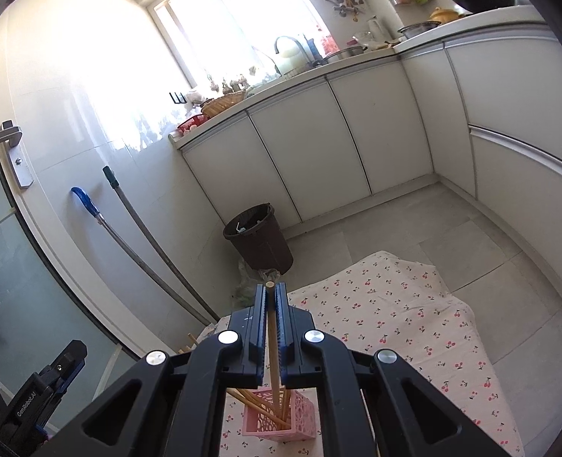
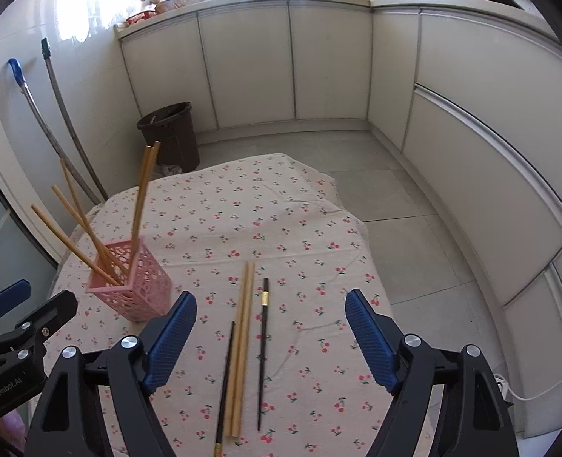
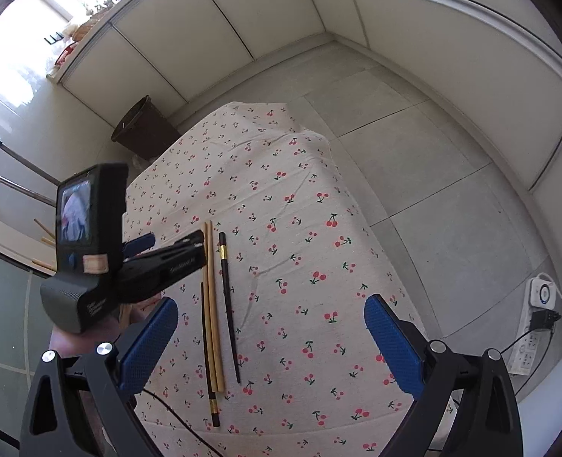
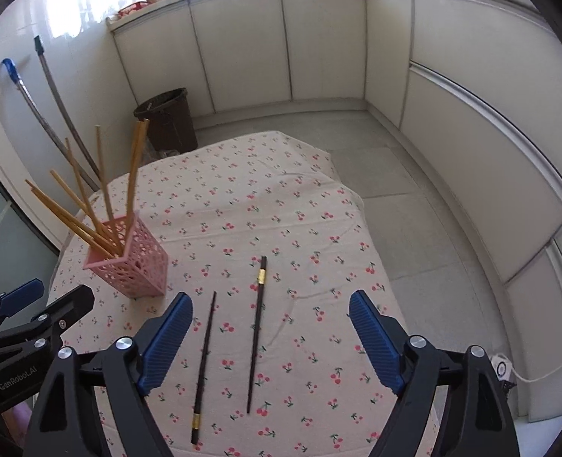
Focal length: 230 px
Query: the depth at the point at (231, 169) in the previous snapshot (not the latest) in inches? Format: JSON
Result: {"estimate_in": 14.0}
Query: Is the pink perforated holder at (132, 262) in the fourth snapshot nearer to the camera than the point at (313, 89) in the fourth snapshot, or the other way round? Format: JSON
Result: {"estimate": "pink perforated holder at (132, 262) in the fourth snapshot"}
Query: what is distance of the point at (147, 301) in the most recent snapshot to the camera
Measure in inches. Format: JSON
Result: {"estimate_in": 11.0}
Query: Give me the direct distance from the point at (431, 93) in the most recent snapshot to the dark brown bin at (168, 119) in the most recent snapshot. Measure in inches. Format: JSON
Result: {"estimate_in": 38.9}
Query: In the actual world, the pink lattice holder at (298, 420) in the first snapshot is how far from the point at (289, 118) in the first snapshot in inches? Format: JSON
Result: {"estimate_in": 41.8}
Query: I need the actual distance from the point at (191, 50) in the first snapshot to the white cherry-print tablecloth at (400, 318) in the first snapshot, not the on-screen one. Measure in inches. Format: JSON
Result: {"estimate_in": 79.7}
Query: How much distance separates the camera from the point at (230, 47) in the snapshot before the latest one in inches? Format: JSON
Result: {"estimate_in": 32.3}
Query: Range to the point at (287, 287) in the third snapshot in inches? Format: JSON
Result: {"estimate_in": 9.8}
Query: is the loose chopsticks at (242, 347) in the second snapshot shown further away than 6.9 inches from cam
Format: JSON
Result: {"estimate": true}
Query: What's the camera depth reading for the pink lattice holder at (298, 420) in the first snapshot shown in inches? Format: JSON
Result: {"estimate_in": 9.1}
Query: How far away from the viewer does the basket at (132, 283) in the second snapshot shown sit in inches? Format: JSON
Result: {"estimate_in": 7.9}
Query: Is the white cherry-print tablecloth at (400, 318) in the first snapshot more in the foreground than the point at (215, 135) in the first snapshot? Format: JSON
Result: {"estimate": true}
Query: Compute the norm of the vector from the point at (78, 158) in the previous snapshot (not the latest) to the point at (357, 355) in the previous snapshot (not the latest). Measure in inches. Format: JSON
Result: {"estimate_in": 44.2}
